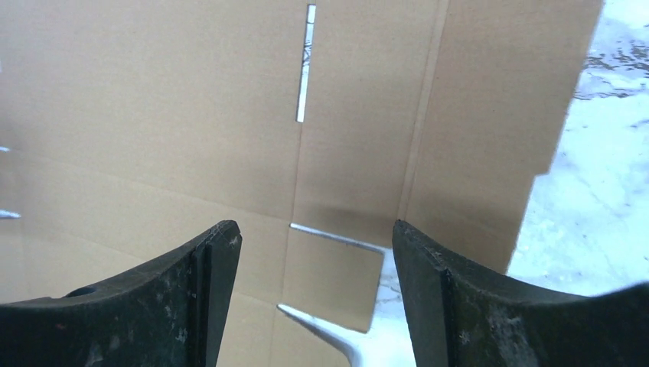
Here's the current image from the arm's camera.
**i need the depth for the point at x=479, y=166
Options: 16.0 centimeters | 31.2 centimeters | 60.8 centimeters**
16.0 centimeters

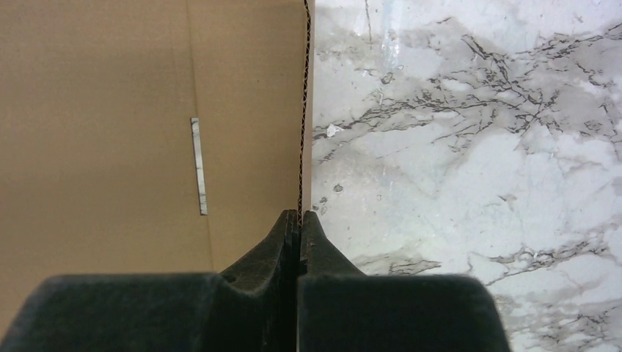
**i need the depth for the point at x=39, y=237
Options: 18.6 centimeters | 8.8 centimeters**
18.6 centimeters

